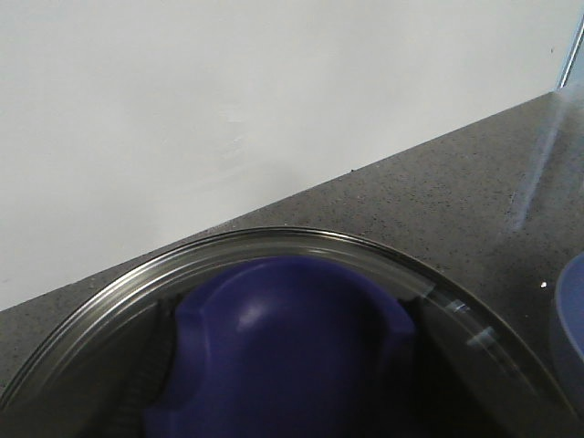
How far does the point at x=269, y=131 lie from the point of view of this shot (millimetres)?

About 397 millimetres.

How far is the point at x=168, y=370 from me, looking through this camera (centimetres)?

About 9.2 centimetres.

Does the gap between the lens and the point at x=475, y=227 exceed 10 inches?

Yes.

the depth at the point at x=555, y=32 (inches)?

About 22.3 inches.

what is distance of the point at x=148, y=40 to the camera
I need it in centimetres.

About 29.8 centimetres.

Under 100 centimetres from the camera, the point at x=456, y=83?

Yes.

